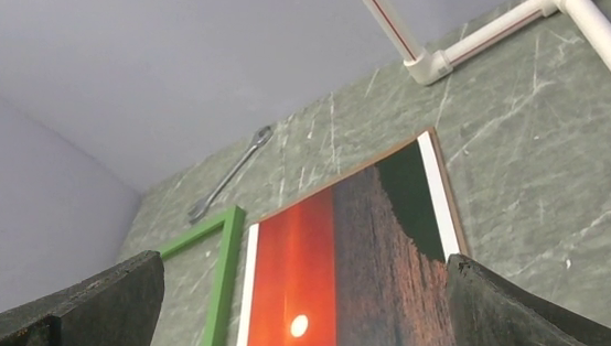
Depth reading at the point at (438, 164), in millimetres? 551 mm.
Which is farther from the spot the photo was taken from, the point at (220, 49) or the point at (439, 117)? The point at (220, 49).
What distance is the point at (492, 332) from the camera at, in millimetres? 104 mm.
